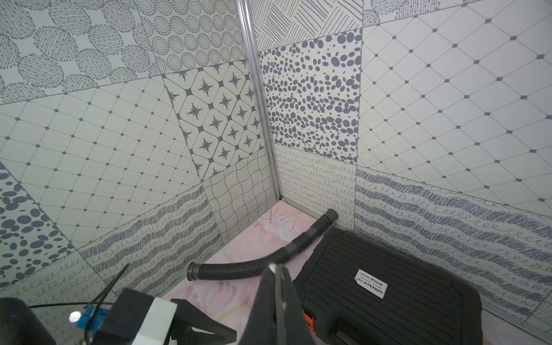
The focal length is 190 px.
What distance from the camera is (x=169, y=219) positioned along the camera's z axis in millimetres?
649

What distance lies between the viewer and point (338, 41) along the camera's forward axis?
1.598 feet

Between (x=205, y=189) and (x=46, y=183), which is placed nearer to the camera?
(x=46, y=183)

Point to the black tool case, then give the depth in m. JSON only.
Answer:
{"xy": [388, 286], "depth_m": 0.471}

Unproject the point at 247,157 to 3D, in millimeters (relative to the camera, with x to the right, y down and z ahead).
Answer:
(-109, -41, 818)

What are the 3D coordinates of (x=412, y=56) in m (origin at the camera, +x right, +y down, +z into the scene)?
(0.285, -0.214, 0.395)

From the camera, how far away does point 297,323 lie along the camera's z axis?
62 mm

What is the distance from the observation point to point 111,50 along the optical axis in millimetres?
454

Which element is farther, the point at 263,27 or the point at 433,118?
the point at 263,27

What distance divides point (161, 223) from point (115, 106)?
34.9 cm

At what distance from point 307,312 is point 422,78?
1.806ft

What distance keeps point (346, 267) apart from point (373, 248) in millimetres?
104

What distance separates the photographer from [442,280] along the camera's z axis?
46.2 cm

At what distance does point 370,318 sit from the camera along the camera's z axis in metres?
0.422

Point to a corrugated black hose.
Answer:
(263, 264)

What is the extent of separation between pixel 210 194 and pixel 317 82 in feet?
1.716

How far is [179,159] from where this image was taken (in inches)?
24.65

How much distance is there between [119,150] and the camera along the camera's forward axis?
51.2 cm

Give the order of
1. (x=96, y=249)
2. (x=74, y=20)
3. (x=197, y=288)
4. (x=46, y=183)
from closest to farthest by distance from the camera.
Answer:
(x=74, y=20) → (x=46, y=183) → (x=96, y=249) → (x=197, y=288)
